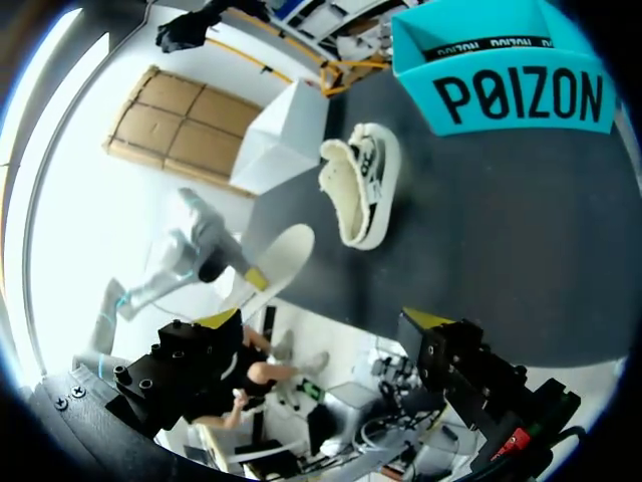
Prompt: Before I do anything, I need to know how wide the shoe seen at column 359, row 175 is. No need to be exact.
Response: 14 cm

